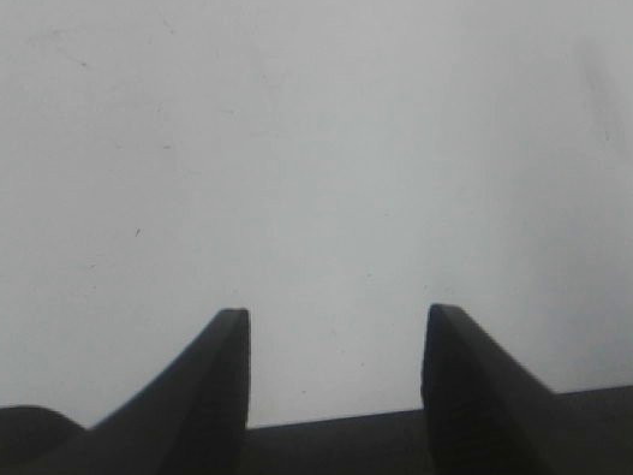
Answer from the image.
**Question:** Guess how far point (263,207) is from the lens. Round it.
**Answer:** 14 inches

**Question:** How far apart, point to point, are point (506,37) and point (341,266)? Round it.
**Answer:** 7 inches

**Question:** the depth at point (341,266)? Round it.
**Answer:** 14 inches

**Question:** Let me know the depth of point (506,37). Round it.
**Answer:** 15 inches

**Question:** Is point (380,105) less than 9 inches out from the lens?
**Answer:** no

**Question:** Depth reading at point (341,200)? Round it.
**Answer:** 14 inches

